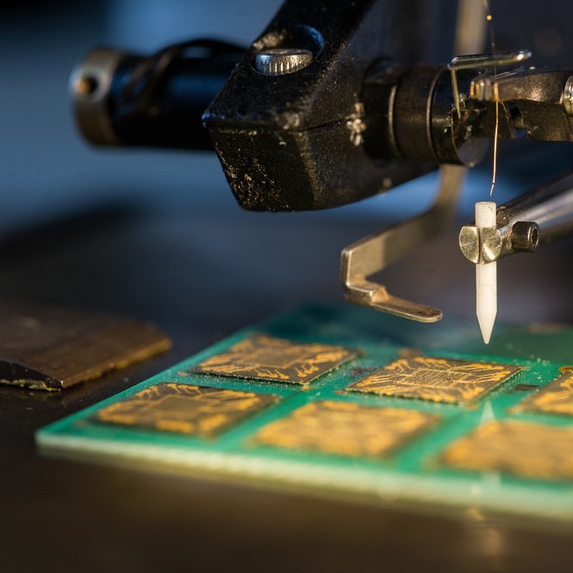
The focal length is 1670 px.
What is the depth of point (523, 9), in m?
0.191
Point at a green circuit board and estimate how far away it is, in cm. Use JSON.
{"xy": [419, 410], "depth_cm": 12.9}
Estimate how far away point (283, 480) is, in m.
0.120
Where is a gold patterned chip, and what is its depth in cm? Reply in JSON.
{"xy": [346, 429], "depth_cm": 12.5}
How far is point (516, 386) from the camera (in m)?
0.134
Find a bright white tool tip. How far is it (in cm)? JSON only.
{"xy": [486, 275], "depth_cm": 13.3}
